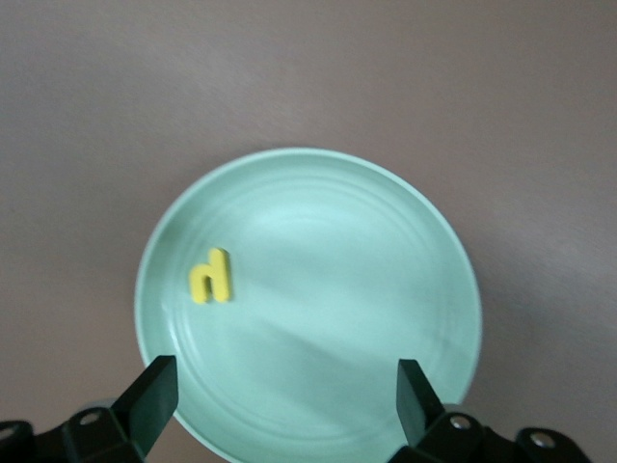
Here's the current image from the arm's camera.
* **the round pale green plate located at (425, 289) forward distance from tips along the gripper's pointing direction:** 62mm.
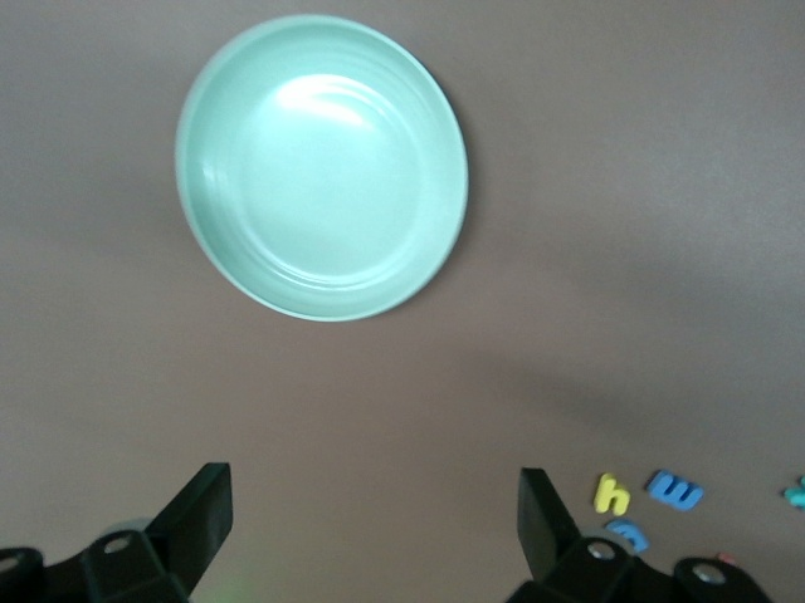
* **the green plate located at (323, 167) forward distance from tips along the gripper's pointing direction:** 197mm.
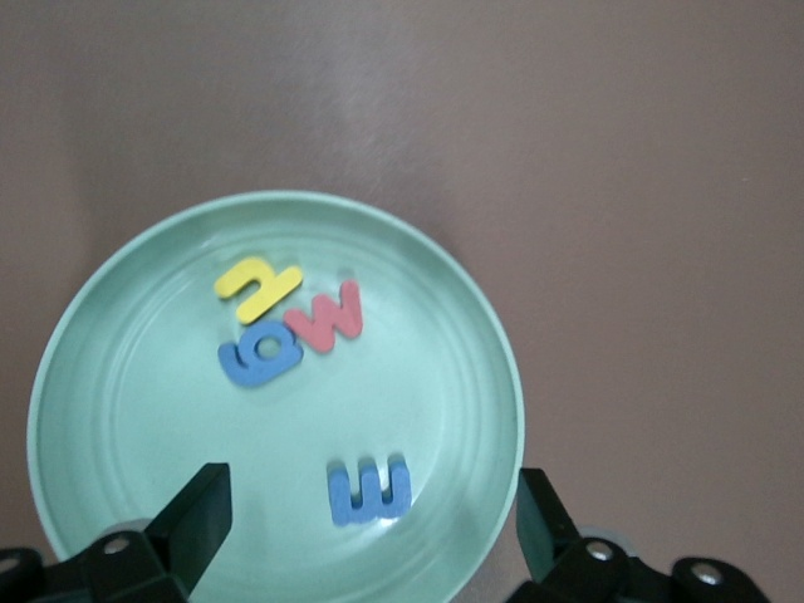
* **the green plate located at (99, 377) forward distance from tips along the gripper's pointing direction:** 42mm.
